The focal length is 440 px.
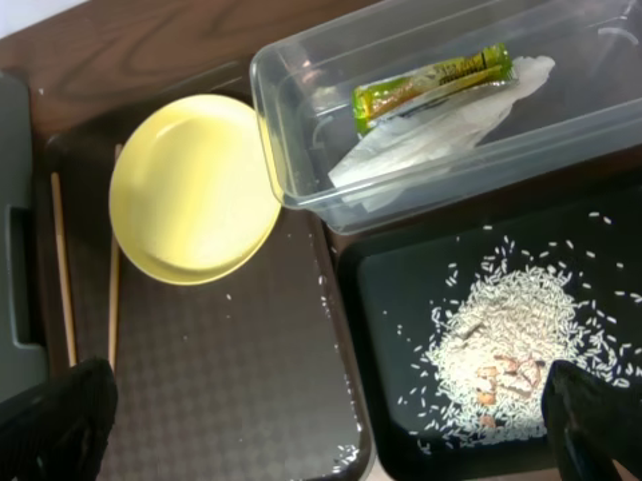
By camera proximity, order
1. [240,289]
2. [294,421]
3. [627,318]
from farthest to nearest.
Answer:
[240,289] > [294,421] > [627,318]

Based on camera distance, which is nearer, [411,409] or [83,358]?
[411,409]

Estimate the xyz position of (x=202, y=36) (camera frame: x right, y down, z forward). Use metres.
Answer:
(-0.126, -0.218, 0.462)

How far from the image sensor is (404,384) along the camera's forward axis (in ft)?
1.167

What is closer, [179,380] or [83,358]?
[179,380]

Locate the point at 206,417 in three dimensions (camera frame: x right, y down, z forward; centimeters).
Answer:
(-10.4, 16.1, 39.4)

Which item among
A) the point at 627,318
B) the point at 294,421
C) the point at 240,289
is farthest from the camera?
the point at 240,289

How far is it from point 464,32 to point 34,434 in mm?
414

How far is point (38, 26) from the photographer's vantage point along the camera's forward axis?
52.6cm

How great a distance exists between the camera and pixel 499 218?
35.6 cm

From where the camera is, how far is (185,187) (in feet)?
1.432

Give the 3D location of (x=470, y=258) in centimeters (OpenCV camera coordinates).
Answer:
(12.3, 1.5, 35.8)

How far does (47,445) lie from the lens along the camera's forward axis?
76mm

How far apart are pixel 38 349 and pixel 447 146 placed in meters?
0.446

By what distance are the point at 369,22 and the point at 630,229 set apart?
267mm

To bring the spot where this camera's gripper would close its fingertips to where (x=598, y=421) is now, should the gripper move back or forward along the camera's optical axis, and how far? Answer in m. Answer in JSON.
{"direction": "back", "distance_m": 0.021}

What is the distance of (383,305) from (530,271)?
12.1 centimetres

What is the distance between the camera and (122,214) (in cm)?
44.1

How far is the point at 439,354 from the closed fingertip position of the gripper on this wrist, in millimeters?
280

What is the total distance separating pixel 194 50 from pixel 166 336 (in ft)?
0.981

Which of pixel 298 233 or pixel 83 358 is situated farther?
pixel 83 358

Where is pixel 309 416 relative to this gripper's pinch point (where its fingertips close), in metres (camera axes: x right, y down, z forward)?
(-0.010, 0.116, 0.275)

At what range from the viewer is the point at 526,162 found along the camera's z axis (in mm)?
304

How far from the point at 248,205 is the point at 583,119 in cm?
27.9

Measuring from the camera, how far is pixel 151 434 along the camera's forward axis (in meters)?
0.404

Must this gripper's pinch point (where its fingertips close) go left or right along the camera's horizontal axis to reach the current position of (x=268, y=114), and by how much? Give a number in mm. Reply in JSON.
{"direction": "left", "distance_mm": 38}

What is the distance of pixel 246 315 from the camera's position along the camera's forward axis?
399mm
